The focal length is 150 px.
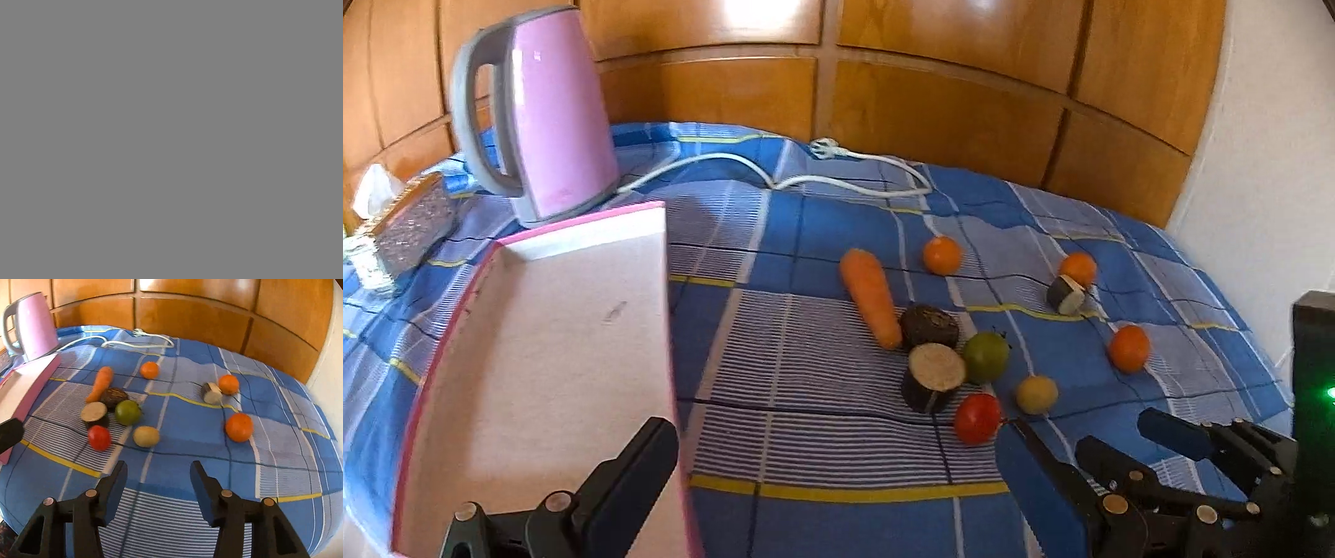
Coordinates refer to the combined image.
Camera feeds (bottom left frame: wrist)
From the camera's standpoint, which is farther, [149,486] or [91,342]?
[91,342]

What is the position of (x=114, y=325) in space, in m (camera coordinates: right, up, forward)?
(-0.195, 0.339, 0.441)

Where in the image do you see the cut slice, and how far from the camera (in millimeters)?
(94,413), 166 millimeters

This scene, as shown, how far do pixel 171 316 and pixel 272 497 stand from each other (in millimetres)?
526

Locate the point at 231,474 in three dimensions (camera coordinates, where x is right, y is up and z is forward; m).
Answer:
(0.069, -0.062, 0.154)

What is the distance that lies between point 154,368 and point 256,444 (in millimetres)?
211

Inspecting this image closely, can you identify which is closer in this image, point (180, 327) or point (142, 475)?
point (142, 475)

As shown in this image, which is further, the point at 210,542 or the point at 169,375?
the point at 169,375

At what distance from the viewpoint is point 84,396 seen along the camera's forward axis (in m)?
0.221

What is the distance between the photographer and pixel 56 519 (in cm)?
4.6

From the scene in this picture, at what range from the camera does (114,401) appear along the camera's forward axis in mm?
196

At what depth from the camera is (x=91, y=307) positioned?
38.3 cm

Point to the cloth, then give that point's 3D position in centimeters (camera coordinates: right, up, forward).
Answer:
(186, 468), at (1.7, -5.3, 15.6)

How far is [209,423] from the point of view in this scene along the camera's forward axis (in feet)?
0.696

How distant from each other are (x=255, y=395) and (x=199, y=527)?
27.8 cm

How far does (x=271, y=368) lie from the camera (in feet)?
1.396

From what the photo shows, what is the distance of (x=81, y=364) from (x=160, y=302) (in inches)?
12.42

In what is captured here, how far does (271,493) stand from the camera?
0.141 meters

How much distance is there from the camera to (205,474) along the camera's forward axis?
0.095 metres
